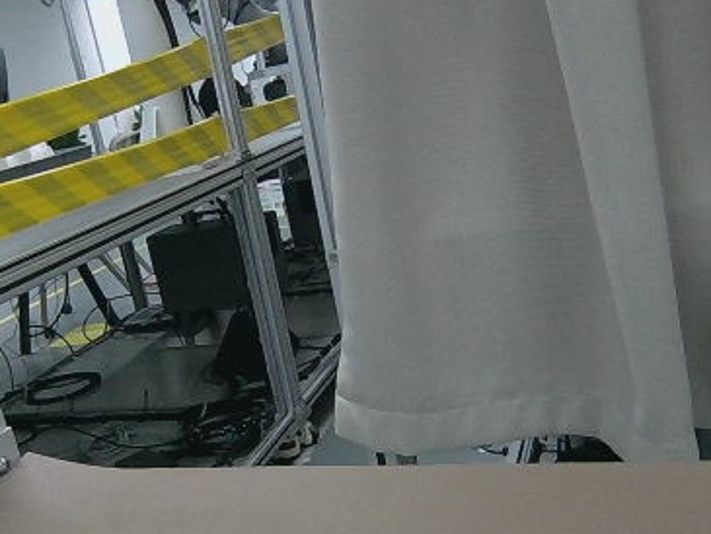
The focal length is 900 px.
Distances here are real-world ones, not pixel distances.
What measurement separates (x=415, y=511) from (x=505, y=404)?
67.8 cm

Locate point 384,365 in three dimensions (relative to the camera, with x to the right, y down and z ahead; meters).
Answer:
(0.032, 0.110, 1.007)

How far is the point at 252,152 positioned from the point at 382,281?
5.089ft

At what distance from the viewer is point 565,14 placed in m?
0.81

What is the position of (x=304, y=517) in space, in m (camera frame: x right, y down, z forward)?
(-0.021, 0.106, 0.378)

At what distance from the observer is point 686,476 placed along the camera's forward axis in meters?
0.36

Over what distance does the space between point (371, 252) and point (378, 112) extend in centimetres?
14.6

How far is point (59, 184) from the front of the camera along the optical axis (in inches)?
64.82

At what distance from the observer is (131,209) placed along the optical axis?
71.37 inches

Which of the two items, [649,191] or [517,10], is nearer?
[649,191]

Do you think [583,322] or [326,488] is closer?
[326,488]

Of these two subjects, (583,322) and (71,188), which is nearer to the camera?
(583,322)

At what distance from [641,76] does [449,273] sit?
0.28 m

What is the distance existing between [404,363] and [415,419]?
6.8 cm

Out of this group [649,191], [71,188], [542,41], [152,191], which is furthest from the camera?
[152,191]

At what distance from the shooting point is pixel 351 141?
3.124ft

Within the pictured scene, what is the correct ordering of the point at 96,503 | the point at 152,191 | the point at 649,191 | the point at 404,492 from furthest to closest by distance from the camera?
1. the point at 152,191
2. the point at 649,191
3. the point at 96,503
4. the point at 404,492

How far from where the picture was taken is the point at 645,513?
340 millimetres

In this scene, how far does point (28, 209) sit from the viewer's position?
5.085 feet

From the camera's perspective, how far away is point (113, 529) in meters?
0.39

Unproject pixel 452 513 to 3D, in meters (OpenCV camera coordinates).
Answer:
(0.039, 0.099, 0.362)

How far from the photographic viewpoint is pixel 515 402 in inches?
40.41
